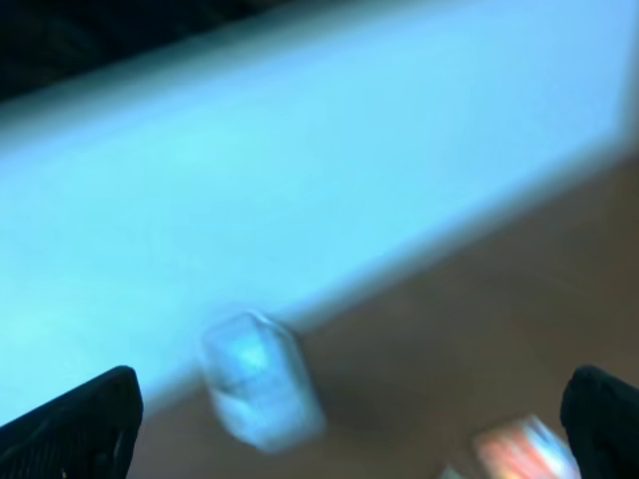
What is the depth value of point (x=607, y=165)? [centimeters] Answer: Close to 85.9 cm.
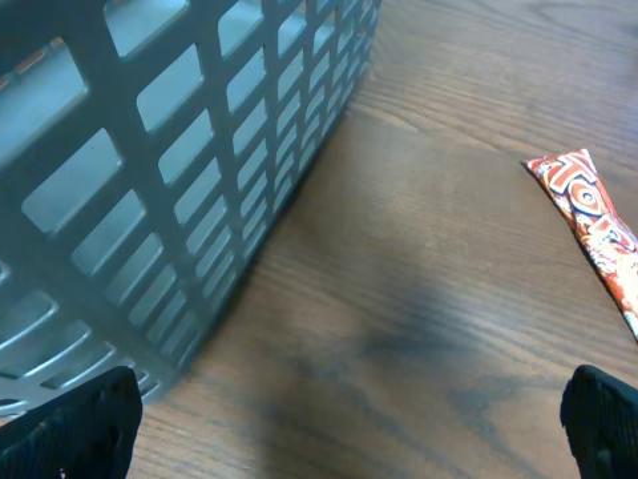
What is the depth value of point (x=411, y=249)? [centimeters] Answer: Close to 30.6 cm.
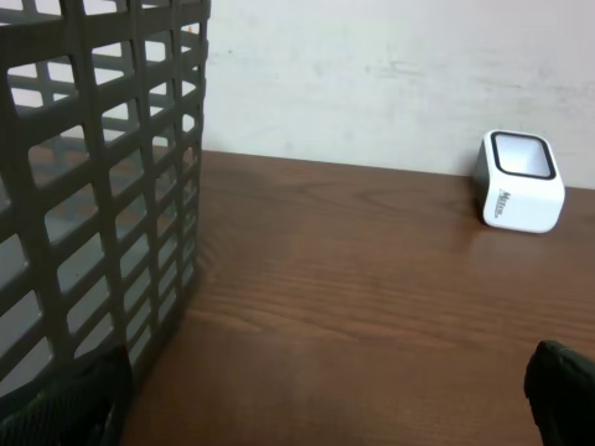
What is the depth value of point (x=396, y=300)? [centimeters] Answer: Close to 35.9 cm.
